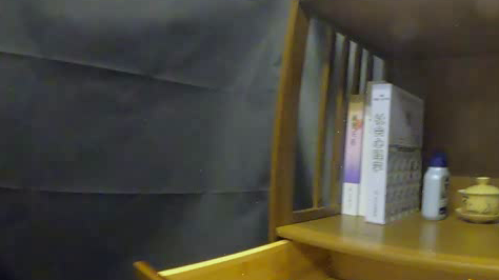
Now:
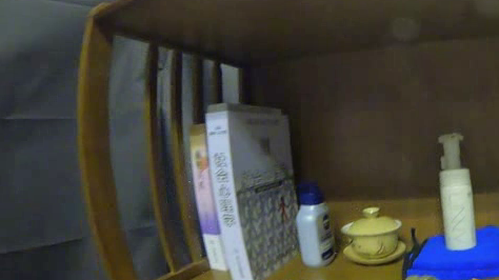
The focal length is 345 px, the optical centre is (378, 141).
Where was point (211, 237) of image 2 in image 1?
[350, 185]
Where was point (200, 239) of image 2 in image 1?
[340, 186]
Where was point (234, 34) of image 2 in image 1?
[395, 30]
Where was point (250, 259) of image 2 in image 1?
[385, 201]
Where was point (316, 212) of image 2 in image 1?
[440, 173]
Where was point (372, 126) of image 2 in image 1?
[490, 116]
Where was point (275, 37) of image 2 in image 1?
[425, 36]
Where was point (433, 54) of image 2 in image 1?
out of view
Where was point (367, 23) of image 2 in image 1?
[497, 33]
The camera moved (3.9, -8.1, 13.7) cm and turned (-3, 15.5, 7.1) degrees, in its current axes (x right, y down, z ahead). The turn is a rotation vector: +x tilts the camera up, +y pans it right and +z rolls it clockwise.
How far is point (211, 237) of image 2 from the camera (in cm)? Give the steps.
Same point in image 1: (350, 185)
Lens distortion: too large to triangulate
Depth ≈ 41.6 cm
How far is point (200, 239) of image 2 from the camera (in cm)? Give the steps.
Same point in image 1: (340, 186)
Lens distortion: too large to triangulate
Depth ≈ 41.5 cm
